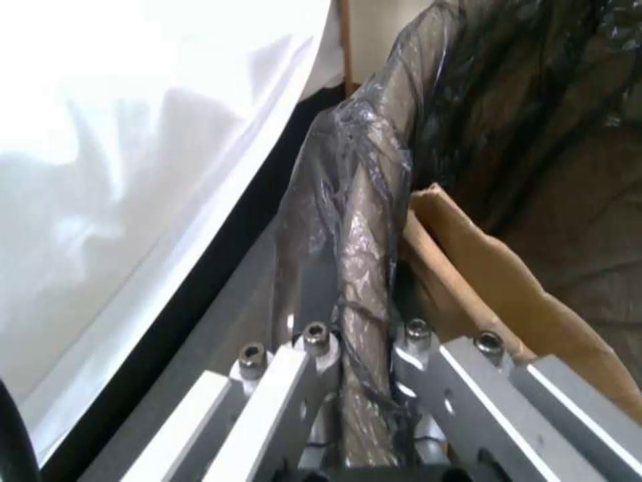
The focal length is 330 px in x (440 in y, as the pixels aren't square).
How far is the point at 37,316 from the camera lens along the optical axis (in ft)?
0.782

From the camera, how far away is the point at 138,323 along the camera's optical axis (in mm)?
304

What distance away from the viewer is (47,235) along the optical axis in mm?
232

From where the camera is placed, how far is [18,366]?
240 millimetres

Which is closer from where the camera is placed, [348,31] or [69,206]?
[69,206]

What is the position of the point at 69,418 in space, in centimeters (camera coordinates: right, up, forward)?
(-21.9, -11.5, 28.3)

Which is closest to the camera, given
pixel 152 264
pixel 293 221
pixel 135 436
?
pixel 293 221

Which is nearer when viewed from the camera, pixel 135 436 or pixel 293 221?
pixel 293 221

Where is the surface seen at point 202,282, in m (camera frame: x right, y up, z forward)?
(-0.156, -0.039, 0.436)

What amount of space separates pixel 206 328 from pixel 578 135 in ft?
1.453

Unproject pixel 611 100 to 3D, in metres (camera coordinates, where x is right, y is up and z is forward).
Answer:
(0.162, 0.059, 0.180)

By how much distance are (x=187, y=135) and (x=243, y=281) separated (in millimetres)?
248

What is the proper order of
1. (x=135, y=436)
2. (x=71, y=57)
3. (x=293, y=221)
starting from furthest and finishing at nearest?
(x=135, y=436) → (x=71, y=57) → (x=293, y=221)

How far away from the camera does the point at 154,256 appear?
294 millimetres

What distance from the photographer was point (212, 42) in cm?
29.8

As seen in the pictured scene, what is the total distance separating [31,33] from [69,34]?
2.1 cm

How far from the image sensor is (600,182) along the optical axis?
201mm

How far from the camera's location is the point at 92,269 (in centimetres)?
25.8

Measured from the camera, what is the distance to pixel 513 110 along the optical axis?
0.181m

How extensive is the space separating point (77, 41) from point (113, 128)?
4.9 centimetres

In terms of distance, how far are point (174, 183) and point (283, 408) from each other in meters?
0.254

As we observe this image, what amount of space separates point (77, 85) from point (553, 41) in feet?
0.988

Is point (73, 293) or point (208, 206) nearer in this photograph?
point (73, 293)
